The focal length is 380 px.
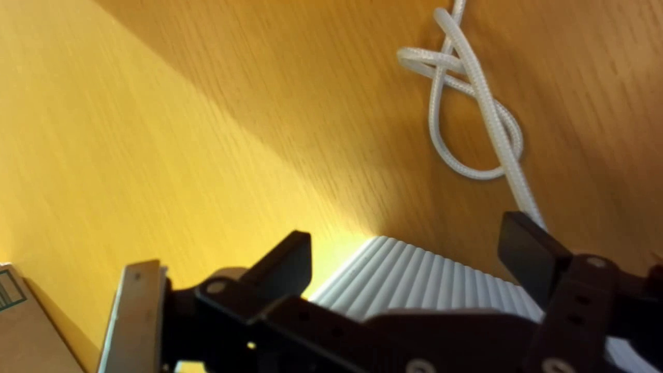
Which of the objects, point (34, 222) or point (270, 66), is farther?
point (34, 222)

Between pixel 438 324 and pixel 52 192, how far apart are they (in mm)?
410

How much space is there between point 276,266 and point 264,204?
178 mm

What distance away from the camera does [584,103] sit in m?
0.218

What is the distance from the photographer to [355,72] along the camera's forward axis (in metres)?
0.258

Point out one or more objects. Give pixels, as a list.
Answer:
- ribbed basket wall [414,280]
- rope [487,103]

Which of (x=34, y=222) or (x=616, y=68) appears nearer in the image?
(x=616, y=68)

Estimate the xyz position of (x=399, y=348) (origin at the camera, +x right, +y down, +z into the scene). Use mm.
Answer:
(13, 32, 75)

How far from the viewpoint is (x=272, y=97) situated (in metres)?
0.280

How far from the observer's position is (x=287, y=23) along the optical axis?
0.881 feet

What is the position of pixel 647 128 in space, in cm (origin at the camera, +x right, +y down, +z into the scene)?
(17.4, -3.3, 20.9)

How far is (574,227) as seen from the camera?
0.747 ft

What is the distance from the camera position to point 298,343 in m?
0.079

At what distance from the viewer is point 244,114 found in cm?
29.0

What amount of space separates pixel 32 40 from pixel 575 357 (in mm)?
459

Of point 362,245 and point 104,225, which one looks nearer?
point 362,245

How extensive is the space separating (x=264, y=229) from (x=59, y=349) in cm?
27.4

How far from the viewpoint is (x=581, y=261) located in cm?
11.0
